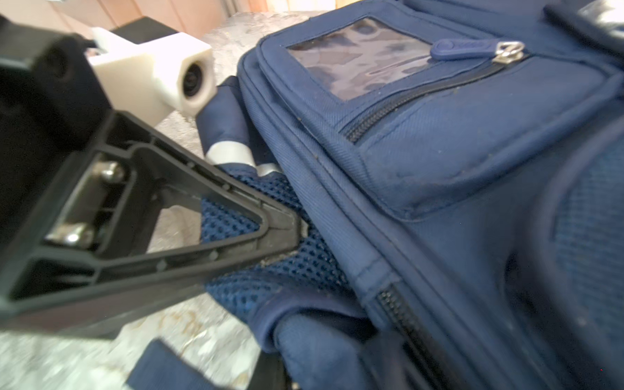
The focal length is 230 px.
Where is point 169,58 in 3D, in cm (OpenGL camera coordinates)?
(-7.2, 6.5, -11.0)

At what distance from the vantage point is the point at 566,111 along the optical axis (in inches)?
3.69

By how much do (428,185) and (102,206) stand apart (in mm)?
109

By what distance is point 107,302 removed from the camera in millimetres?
60

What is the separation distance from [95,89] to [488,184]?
0.443ft

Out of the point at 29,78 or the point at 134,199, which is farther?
the point at 134,199

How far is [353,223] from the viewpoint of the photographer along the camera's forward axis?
8.6 cm

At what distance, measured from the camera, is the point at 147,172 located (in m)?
0.084

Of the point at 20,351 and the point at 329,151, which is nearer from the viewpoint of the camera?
the point at 329,151

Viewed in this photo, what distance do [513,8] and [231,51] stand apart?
400mm

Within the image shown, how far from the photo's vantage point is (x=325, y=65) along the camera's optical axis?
0.488ft

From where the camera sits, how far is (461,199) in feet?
0.285

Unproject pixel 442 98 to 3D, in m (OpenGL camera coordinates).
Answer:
(0.061, 0.043, -0.114)

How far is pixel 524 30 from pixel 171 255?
233 mm

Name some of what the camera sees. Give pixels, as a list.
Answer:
- zip (402, 315)

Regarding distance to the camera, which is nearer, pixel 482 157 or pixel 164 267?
pixel 164 267

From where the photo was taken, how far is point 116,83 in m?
0.098

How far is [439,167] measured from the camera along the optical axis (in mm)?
90
